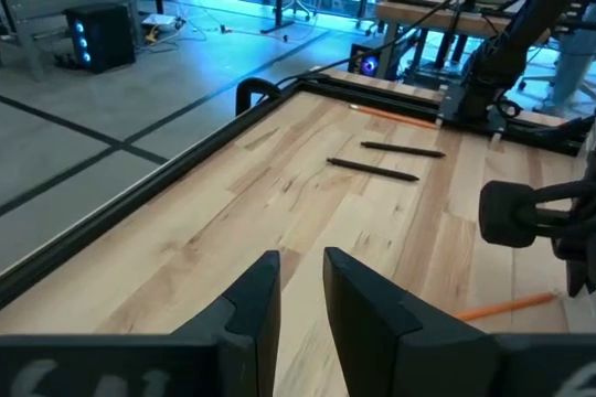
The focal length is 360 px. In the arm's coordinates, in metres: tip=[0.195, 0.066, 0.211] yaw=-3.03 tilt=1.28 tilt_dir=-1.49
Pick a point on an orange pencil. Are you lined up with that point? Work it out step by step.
Orange pencil: pixel (542, 298)
Where the gripper would land if lowered vertically: below the image
Gap right in the image ≈ 0.306 m
Gap up in the image ≈ 0.170 m
Image right, in the arm's axes = (cos(yaw), sin(yaw)) = (cos(-3.03), sin(-3.03)) = (-0.994, -0.111)
Image up, in the arm's axes = (-sin(yaw), cos(yaw)) = (0.111, -0.994)
Move = gap right × image right + gap up × image up = 0.306 × (-0.994, -0.111) + 0.170 × (0.111, -0.994) = (-0.285, -0.203) m
New position = tip + move = (0.195, 0.066) + (-0.285, -0.203) = (-0.090, -0.137) m
Distance to move = √((-0.285)² + (-0.203)²) = 0.350 m
Lined up (within 0.02 m)? 0.350 ≥ 0.02, so no
